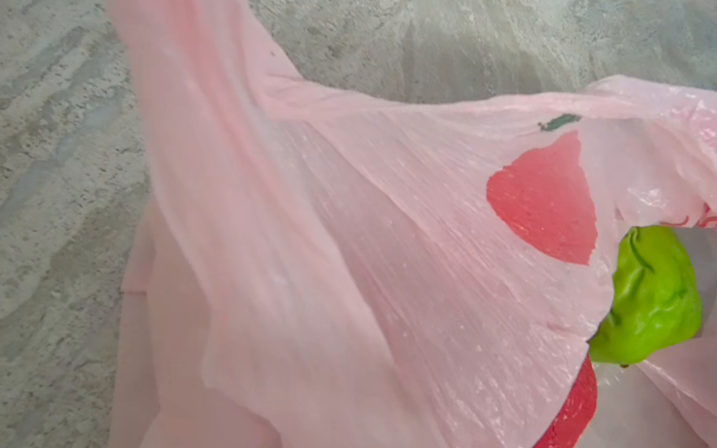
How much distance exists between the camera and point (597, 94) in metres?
0.164

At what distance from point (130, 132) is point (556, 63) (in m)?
0.234

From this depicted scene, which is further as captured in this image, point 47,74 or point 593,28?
point 593,28

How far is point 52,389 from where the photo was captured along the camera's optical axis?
199 millimetres

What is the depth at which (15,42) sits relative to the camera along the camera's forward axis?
0.230 metres

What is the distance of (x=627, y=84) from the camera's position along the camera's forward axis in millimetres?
165

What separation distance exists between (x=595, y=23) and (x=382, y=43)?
0.543 feet

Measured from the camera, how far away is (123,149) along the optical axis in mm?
229

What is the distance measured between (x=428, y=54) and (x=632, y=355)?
0.175 meters

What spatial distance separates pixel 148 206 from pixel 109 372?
0.057 metres

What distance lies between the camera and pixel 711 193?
0.169 meters

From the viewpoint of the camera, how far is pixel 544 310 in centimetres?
15.7

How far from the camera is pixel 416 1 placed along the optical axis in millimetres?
300

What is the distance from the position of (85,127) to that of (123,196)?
0.029 m

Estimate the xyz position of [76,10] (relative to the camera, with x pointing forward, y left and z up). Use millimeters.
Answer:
(241, 107, 79)

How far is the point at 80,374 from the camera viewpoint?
7.97 inches

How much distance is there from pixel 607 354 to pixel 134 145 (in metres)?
0.207

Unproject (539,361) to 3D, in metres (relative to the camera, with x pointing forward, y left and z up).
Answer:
(0.157, -0.055, -0.039)

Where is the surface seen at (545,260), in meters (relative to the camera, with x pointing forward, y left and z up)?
(0.157, -0.057, -0.010)
